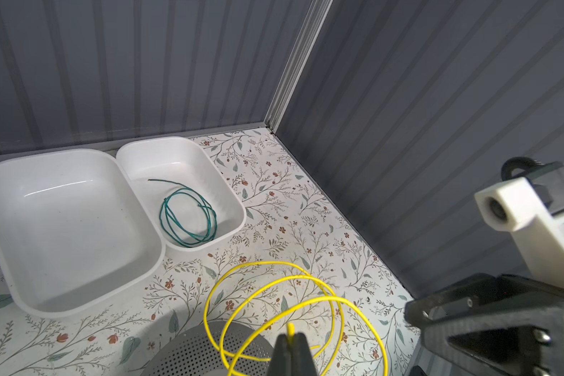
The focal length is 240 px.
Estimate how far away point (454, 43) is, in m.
0.480
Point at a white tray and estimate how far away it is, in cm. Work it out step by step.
Position in the image: (77, 242)
Endpoints: (44, 154), (100, 300)
Size in pixels = √((100 − 44)² + (300 − 154)²) = 156 px
True size ≈ 22.9 cm
Depth = focal length × true size / size in pixels = 240 × 22.9 / 156 = 35.2 cm
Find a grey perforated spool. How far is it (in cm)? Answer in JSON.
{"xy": [185, 372], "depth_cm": 29.7}
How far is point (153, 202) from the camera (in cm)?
47.6
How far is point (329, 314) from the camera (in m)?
0.503
